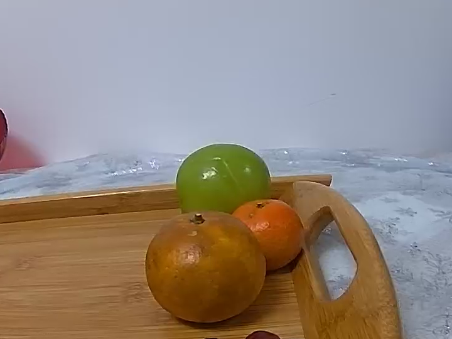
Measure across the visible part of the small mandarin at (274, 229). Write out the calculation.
Actual size ≈ 3.7 cm
Edge pixels: (256, 200), (293, 259)
Apparent size = √((293 - 256)² + (259 - 200)²) = 70 px
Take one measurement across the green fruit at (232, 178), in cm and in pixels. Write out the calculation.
Actual size ≈ 5.7 cm
Edge pixels: (176, 178), (270, 178)
Apparent size = 270 - 176 = 94 px
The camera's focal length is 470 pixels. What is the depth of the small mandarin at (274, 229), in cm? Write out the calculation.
Depth = focal length × actual size / apparent size = 470 × 3.7 / 70 = 24.8 cm
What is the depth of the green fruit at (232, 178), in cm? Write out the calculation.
Depth = focal length × actual size / apparent size = 470 × 5.7 / 94 = 28.5 cm
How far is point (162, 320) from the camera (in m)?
0.216
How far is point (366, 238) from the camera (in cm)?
21.0
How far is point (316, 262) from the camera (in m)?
0.252
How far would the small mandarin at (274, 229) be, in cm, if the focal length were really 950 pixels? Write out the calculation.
Depth = focal length × actual size / apparent size = 950 × 3.7 / 70 = 50.2 cm
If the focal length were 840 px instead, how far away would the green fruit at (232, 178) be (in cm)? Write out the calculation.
Depth = focal length × actual size / apparent size = 840 × 5.7 / 94 = 50.9 cm
